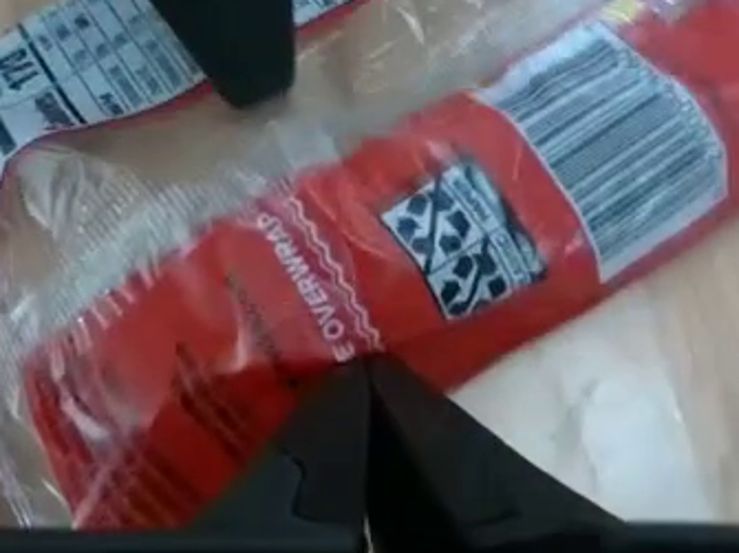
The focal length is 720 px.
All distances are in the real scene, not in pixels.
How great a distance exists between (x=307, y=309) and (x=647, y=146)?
0.059 metres

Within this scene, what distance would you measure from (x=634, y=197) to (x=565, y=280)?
17 mm

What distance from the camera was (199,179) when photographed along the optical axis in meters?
0.112

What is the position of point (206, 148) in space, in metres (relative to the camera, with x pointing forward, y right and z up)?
(0.114, -0.027, 0.021)

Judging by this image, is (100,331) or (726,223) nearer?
(100,331)

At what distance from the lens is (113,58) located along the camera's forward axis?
12.2cm

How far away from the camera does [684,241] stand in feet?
0.405

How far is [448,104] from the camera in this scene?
0.383 ft

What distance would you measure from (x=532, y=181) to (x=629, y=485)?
5.0 centimetres

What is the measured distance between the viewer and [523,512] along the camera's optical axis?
6.3 centimetres

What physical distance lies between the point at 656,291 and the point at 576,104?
0.116 ft

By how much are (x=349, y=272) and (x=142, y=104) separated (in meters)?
0.048

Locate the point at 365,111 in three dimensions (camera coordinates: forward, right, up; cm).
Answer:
(11.6, -0.1, 2.7)

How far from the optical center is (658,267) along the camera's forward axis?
127 mm

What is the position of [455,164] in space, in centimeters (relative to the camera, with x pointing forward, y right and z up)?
(11.1, 1.3, 1.7)

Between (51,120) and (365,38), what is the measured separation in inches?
2.21

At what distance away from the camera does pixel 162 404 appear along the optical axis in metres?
0.101

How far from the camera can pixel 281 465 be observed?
0.228 ft

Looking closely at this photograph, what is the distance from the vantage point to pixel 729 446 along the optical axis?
0.392 ft

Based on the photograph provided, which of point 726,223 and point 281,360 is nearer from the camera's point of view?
point 281,360

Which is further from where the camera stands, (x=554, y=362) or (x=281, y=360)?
(x=554, y=362)
